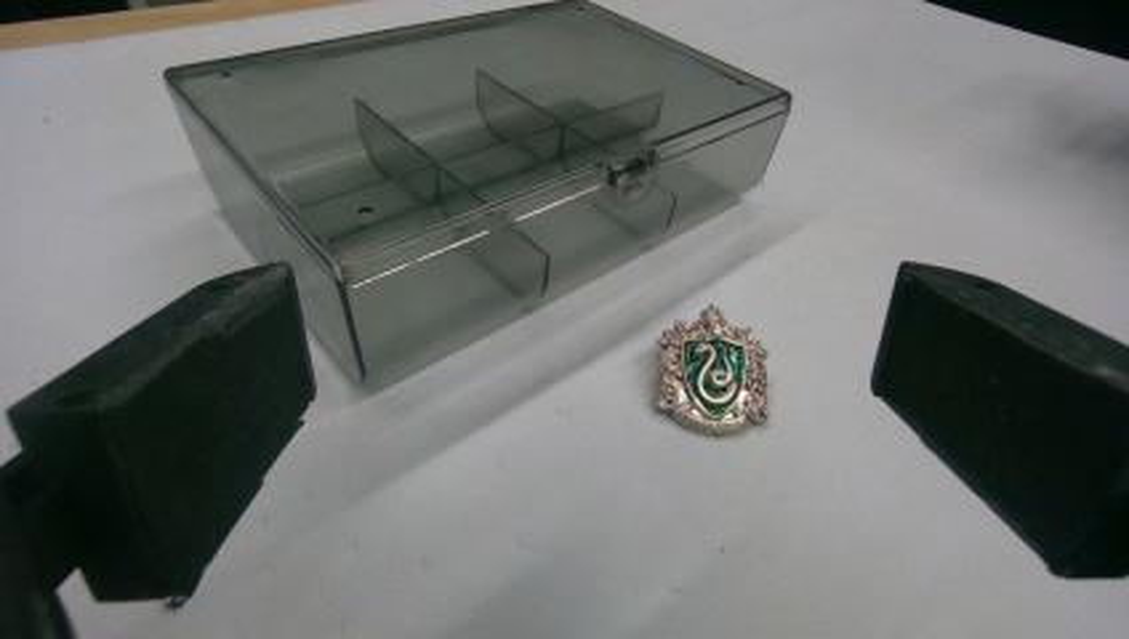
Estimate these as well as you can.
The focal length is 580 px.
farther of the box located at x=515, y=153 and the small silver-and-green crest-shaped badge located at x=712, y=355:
box
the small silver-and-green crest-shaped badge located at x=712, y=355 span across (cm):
3.2
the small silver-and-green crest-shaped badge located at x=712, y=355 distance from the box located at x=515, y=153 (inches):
5.4
